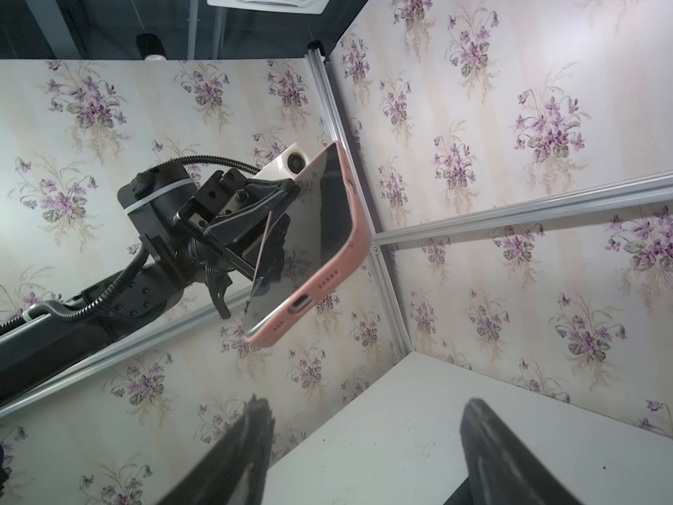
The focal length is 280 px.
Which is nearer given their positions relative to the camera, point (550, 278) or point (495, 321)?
point (550, 278)

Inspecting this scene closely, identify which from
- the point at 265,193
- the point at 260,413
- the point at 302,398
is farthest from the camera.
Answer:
the point at 302,398

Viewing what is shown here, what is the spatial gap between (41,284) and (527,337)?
3.261ft

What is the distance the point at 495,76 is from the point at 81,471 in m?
1.08

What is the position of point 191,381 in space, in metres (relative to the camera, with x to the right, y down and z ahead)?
(-0.331, 0.281, 0.704)

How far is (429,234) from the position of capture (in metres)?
0.69

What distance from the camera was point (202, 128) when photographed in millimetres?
737

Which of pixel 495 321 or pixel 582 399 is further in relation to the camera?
pixel 495 321

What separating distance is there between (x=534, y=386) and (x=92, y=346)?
781 millimetres

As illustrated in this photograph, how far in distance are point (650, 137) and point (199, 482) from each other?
0.61m

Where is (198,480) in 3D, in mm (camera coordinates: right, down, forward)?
(-34, 54, 76)

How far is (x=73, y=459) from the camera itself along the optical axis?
23.92 inches

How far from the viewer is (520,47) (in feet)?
1.57

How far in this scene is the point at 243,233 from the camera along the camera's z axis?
24.9cm

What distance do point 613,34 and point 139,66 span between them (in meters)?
0.90

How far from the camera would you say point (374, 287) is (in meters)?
0.96

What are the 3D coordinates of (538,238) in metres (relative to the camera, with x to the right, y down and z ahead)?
(0.416, -0.026, 0.544)

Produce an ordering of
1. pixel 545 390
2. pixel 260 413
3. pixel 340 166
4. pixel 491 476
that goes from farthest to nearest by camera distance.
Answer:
pixel 545 390
pixel 340 166
pixel 260 413
pixel 491 476

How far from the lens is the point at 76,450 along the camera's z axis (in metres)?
0.61

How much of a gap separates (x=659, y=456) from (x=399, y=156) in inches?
29.75

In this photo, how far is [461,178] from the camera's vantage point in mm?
658

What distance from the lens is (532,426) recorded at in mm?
519

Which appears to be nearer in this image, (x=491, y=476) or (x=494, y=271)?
(x=491, y=476)
